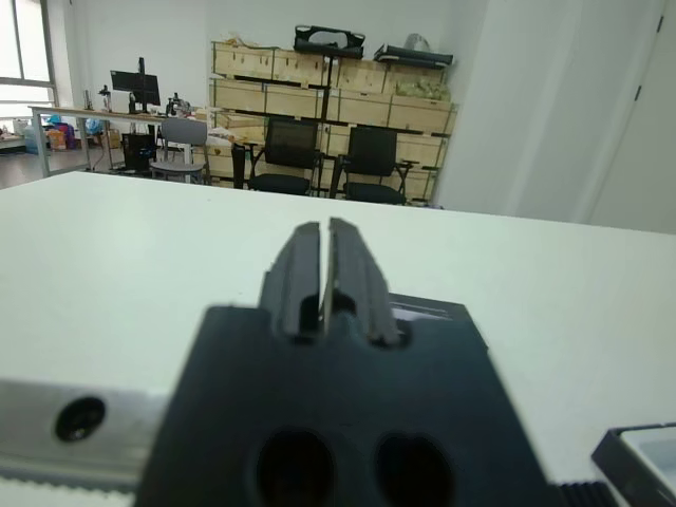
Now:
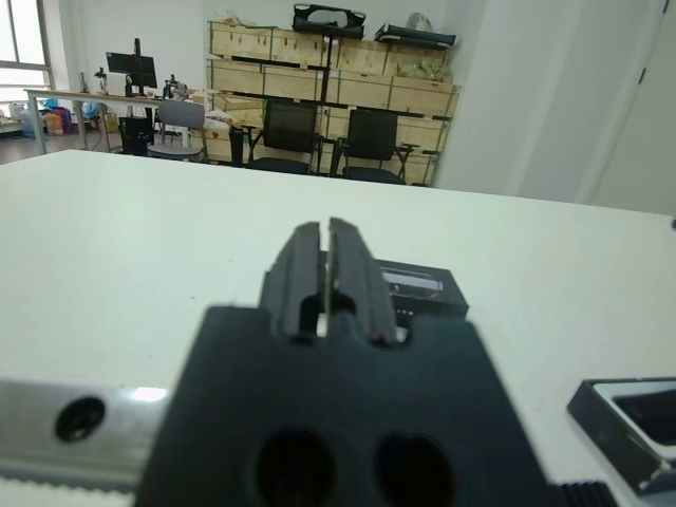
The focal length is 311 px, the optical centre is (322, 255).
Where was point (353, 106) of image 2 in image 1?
[353, 123]
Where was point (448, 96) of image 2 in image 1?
[446, 114]
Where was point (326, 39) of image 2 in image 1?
[327, 59]
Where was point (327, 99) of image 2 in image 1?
[328, 117]
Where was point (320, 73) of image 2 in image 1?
[321, 92]
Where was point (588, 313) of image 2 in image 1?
[605, 346]
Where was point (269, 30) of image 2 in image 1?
[271, 50]
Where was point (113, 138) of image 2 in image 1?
[116, 154]
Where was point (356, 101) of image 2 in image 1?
[356, 119]
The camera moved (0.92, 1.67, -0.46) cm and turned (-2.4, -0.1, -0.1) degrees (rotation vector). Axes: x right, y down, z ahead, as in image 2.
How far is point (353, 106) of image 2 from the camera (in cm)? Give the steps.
Match in image 1: (353, 123)
Lens distortion: small
With the camera's turn undone = (353, 123) rotated by (2.4, 0.1, 0.1) degrees = (354, 107)
Disparity in x = 354 - 353 = 1 px, too small to triangulate
Estimated depth ~ 282.9 cm
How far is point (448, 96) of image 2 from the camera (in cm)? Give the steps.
Match in image 1: (446, 114)
Lens distortion: small
With the camera's turn undone = (446, 114) rotated by (2.4, 0.1, 0.1) degrees = (449, 98)
Disparity in y = 98 - 96 = 2 px, too small to triangulate
Estimated depth ~ 267.5 cm
